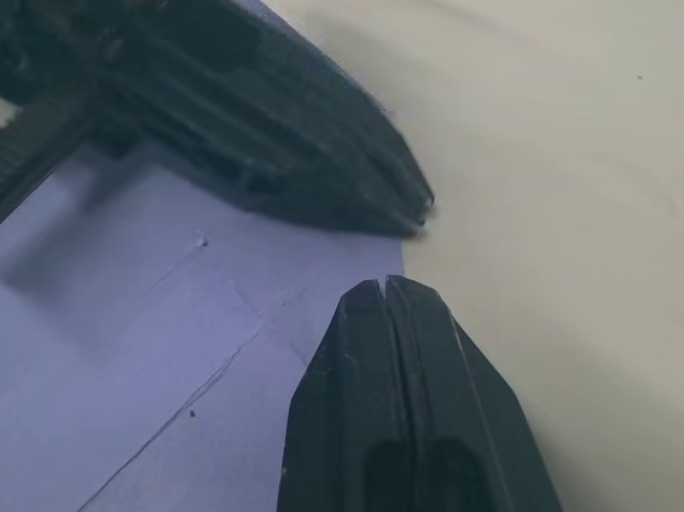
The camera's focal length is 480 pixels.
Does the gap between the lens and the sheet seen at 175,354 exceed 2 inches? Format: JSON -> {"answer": true}
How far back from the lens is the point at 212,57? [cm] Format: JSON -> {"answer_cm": 9.4}
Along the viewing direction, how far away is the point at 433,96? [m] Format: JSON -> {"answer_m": 0.130}
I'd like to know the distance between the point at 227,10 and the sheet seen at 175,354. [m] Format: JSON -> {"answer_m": 0.074}
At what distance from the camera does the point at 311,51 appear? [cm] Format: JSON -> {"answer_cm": 10.1}
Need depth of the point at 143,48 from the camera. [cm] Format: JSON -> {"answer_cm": 9.3}
